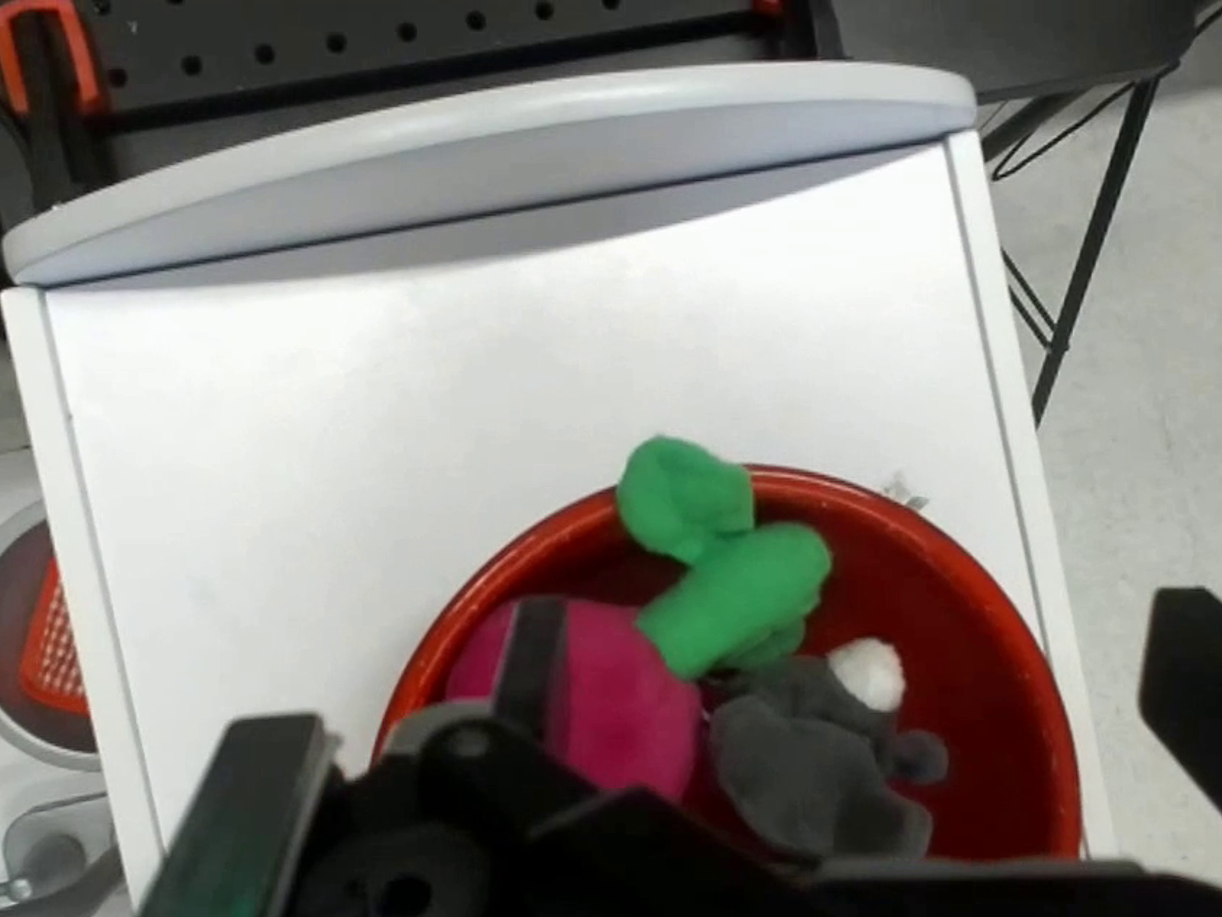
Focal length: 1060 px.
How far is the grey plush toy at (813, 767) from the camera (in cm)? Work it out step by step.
Physical span ≈ 5.1 cm
Edges: (724, 790), (937, 736)
Apparent span = √((937 - 724)² + (790 - 736)²) = 220 px
Distance = focal length × physical span / apparent span = 1060 × 5.1 / 220 = 24.6 cm
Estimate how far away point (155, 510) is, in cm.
26.3
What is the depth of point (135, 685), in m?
0.262
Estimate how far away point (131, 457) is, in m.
0.262
